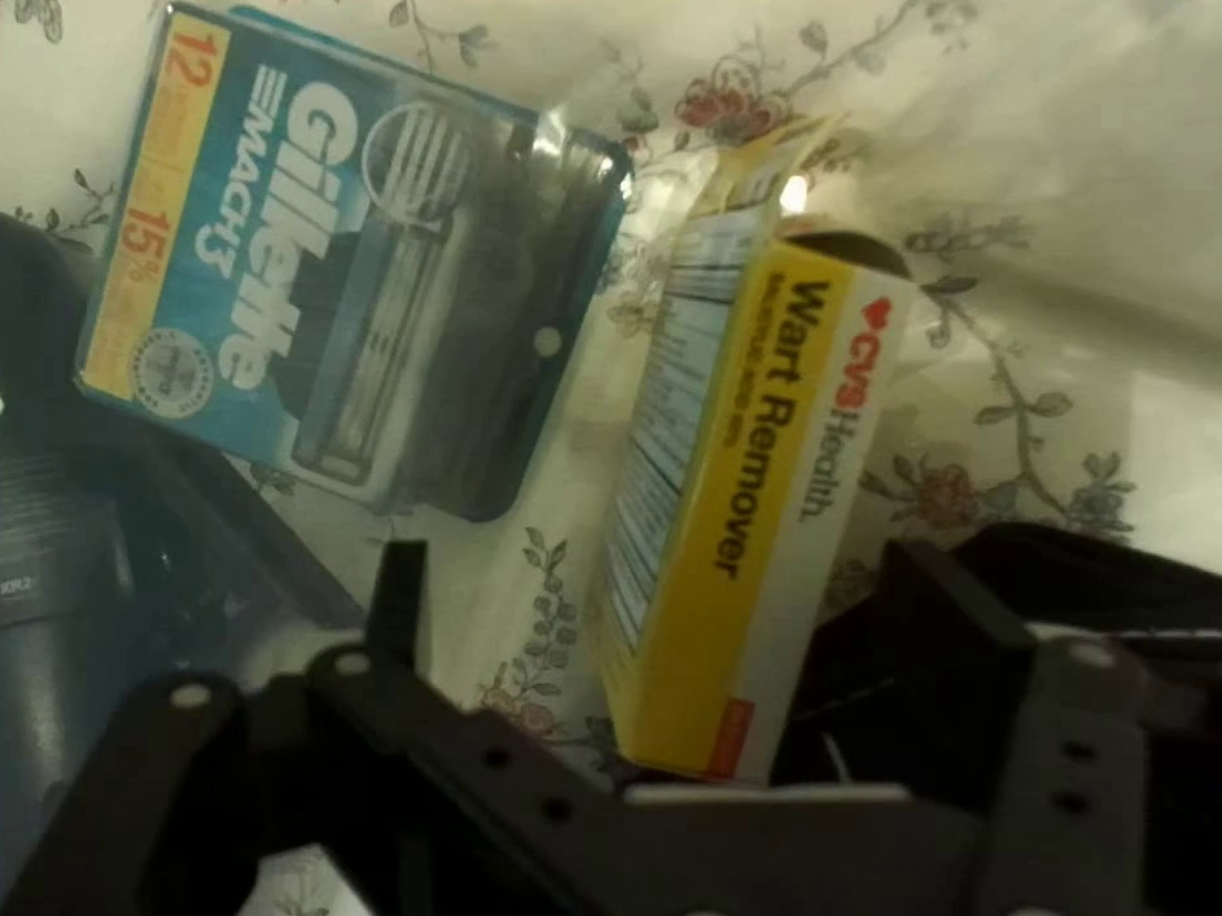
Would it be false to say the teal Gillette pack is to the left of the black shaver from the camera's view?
yes
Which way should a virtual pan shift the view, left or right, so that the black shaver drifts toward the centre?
left
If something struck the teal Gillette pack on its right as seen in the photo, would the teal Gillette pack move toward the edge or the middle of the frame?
the edge
